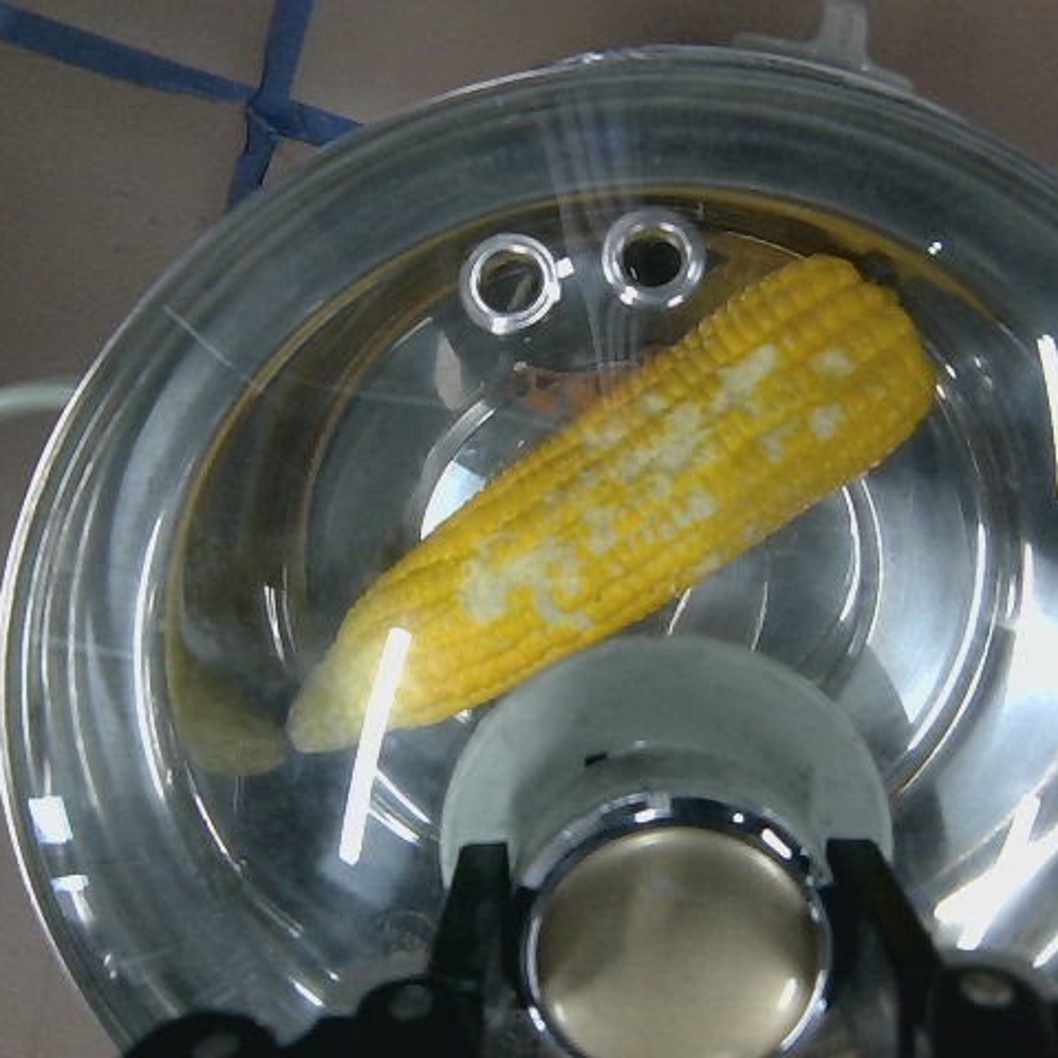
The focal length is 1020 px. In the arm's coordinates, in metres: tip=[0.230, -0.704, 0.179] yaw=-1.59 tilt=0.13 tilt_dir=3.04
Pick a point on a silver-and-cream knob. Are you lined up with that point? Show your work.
Silver-and-cream knob: pixel (675, 937)
Where the gripper would land: (668, 905)
Error right in the image ≈ 0.000 m
Error up in the image ≈ 0.009 m (measured parallel to the ground, though from here the point appears below the landing spot)
Image right, in the arm's axes = (cos(yaw), sin(yaw)) = (cos(-1.59), sin(-1.59)) = (-0.019, -1.000)
Image up, in the arm's axes = (-sin(yaw), cos(yaw)) = (1.000, -0.019)
Move = error right × image right + error up × image up = 0.000 × (-0.019, -1.000) + 0.009 × (1.000, -0.019) = (0.009, 0.000) m
New position = tip + move = (0.230, -0.704) + (0.009, 0.000) = (0.239, -0.704) m
Distance to move = √(0.009² + 0.000²) = 0.009 m
Lined up (within 0.02 m)? 0.009 < 0.02, so yes
